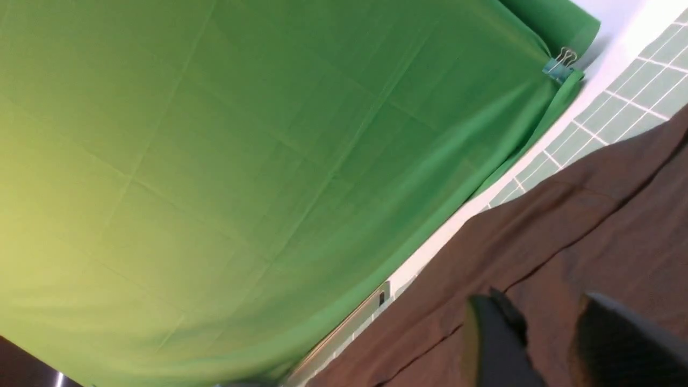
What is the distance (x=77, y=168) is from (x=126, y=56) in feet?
0.550

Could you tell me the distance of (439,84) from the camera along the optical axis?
1.852 ft

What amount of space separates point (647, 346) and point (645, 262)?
286 mm

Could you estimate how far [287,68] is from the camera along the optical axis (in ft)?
1.817

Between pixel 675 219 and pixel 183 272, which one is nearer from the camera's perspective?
pixel 675 219

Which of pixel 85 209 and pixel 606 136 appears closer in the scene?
pixel 606 136

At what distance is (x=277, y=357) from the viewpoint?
762 millimetres

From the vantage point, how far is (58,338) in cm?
76.5

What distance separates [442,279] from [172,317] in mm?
428

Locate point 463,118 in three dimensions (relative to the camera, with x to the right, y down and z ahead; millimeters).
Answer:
(148, -98, 588)

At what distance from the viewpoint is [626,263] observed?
1.149 feet

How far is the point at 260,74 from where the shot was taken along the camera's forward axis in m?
0.557

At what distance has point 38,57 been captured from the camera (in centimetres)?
55.1

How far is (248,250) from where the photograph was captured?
0.678 metres

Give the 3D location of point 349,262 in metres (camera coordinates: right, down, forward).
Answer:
(0.012, 0.090, 0.692)

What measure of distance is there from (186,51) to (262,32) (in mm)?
88

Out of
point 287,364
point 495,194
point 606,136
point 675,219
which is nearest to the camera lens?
point 675,219

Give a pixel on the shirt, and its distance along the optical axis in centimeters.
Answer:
(591, 230), 40.1 centimeters
